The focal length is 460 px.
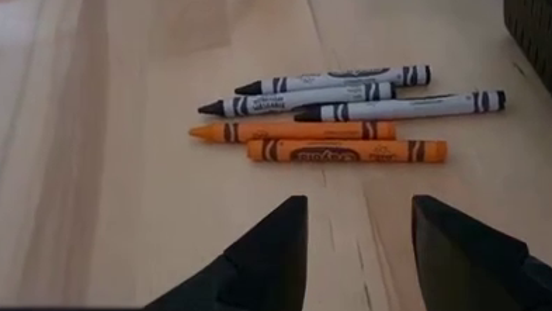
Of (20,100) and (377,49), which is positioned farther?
(20,100)

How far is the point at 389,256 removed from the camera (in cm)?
16.3

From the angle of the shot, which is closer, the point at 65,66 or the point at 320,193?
the point at 320,193

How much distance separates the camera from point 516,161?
17.4 cm

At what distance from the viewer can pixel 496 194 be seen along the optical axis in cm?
16.8

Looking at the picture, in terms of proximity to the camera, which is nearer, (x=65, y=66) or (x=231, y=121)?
(x=231, y=121)

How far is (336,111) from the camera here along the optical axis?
198 millimetres

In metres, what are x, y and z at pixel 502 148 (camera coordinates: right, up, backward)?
(0.094, 0.003, -0.179)

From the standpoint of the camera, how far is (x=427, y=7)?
0.238m

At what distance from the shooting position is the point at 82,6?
0.299 m

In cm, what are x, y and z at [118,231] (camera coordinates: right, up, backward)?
(-6.3, -3.1, -19.4)

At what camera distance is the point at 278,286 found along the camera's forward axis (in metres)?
0.067

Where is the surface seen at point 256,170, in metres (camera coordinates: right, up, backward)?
(-0.008, -0.006, -0.197)

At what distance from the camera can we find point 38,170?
223 mm

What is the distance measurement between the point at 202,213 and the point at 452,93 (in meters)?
0.122

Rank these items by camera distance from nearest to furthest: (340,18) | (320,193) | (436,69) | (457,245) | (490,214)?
(457,245) < (490,214) < (320,193) < (436,69) < (340,18)

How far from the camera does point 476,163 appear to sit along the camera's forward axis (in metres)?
0.177

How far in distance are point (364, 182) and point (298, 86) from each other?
0.057m

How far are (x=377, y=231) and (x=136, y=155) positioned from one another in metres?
0.115

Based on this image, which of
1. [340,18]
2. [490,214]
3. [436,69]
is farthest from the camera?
[340,18]

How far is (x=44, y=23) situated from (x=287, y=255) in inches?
11.08

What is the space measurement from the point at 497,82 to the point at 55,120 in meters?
0.217
